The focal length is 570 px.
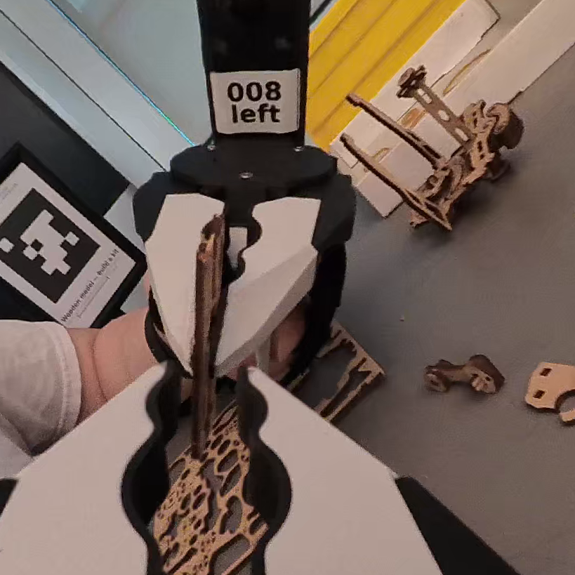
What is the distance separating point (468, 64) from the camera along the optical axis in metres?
0.558

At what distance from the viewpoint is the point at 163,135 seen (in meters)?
2.966

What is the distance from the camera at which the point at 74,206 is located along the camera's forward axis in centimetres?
105.4

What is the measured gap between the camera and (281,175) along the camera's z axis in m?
0.255

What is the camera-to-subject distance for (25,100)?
150.5 cm

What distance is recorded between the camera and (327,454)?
97 millimetres

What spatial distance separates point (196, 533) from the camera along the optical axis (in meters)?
0.304
